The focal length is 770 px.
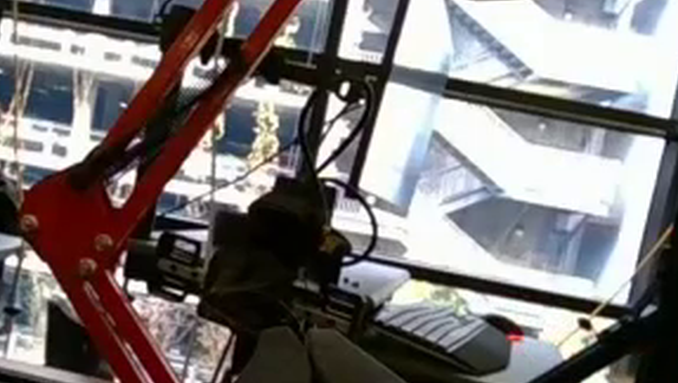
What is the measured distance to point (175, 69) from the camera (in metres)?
0.36

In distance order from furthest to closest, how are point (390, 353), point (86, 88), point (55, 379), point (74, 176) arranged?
1. point (86, 88)
2. point (390, 353)
3. point (55, 379)
4. point (74, 176)

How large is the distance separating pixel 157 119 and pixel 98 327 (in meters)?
0.10

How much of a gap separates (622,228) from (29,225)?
11.085ft

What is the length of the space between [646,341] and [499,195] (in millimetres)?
2645

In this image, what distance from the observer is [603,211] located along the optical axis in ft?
11.30

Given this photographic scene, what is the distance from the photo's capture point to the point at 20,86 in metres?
3.14

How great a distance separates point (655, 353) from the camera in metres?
0.77

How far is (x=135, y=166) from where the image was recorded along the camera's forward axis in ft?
1.20

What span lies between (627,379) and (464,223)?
2568mm

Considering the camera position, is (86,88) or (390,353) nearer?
(390,353)

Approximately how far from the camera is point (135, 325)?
1.171 ft

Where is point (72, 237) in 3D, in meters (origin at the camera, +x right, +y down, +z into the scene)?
(-0.128, 0.022, 0.352)

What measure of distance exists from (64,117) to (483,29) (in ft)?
5.85

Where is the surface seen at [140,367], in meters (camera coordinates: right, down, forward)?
(-0.096, 0.085, 0.355)

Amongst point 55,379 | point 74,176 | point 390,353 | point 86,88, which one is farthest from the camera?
point 86,88

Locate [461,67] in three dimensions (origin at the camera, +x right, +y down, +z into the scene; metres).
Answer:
(0.487, -0.507, 3.330)

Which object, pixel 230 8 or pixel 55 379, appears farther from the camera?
pixel 55 379

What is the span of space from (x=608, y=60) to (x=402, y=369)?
2588 mm

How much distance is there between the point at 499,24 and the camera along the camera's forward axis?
3338 mm

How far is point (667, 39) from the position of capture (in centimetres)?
340.7

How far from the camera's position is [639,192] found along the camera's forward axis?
345.5 cm

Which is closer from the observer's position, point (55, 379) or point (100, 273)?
point (100, 273)
